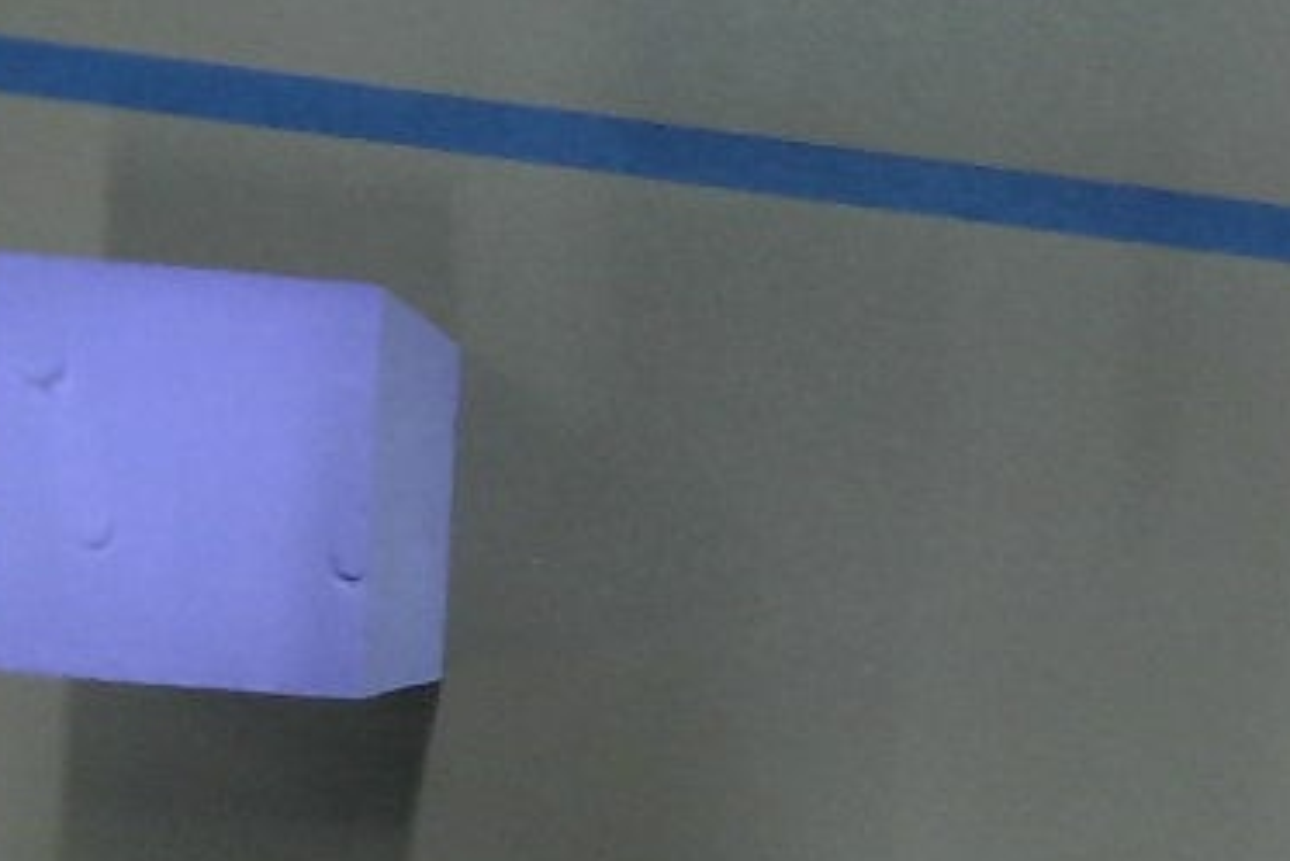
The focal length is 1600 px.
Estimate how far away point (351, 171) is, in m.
0.298
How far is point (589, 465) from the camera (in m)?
0.299
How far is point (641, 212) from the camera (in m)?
0.298
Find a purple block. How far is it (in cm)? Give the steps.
Position in the image: (202, 458)
Opposite edges: (185, 682), (216, 272)
Size in the image = √((216 − 185)² + (682 − 272)²) = 411 px
True size ≈ 6.0 cm
Depth = focal length × true size ÷ size in the image = 1600 × 6.0 ÷ 411 = 23.4 cm
